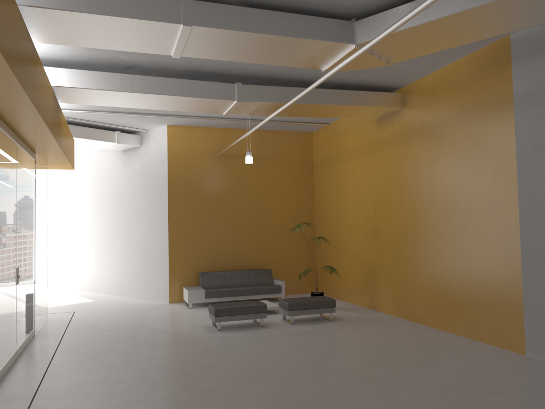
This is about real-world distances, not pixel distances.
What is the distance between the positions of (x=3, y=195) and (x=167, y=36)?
2991mm

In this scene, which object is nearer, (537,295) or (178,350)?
(537,295)

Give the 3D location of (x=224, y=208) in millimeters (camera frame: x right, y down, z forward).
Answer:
(-1250, 105, 12390)

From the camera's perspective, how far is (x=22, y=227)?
7.45m

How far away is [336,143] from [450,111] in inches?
167

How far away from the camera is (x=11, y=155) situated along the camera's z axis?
665cm

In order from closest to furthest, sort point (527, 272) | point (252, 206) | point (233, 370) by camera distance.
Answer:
point (233, 370), point (527, 272), point (252, 206)

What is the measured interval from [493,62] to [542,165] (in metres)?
1.75

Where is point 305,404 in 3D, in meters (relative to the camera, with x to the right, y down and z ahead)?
(0.34, 2.06, 4.87)

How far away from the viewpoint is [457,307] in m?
7.76

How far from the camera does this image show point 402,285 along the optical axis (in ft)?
30.3

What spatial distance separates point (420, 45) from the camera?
19.7 feet

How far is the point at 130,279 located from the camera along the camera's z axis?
42.6 ft

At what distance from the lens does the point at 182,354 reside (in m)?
6.91

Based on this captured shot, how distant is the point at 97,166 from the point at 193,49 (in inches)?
369

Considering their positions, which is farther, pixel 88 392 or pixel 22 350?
pixel 22 350

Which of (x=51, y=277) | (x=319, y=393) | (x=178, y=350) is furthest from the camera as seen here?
(x=51, y=277)

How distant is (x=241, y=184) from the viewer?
12.6 m

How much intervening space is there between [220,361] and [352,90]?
5.35m

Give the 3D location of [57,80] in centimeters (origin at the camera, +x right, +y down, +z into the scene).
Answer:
(-328, -188, 718)

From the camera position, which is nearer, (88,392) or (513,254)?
(88,392)

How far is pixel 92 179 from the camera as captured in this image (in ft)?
47.5

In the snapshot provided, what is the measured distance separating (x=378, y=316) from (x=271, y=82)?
505 cm
